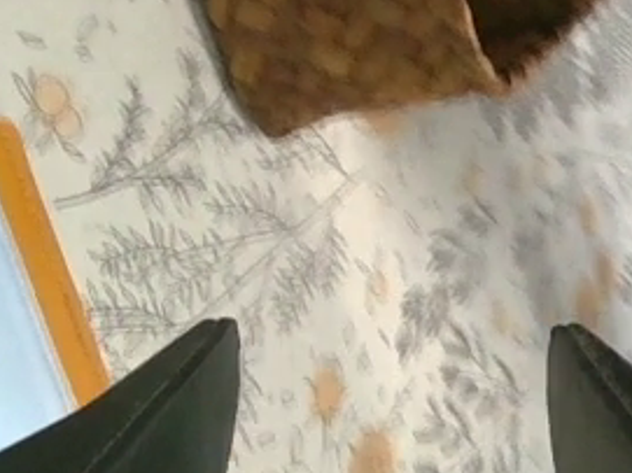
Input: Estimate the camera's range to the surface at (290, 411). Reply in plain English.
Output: Measured from the camera, the surface at (290, 411) is 30.8 centimeters away.
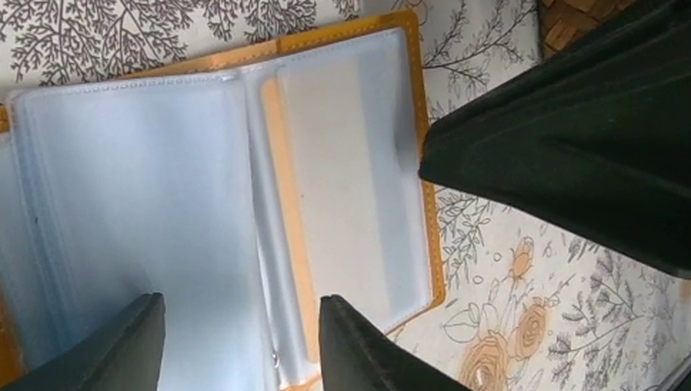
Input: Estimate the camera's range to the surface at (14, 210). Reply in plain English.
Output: Measured from the camera, the surface at (14, 210) is 11.6 centimeters away.
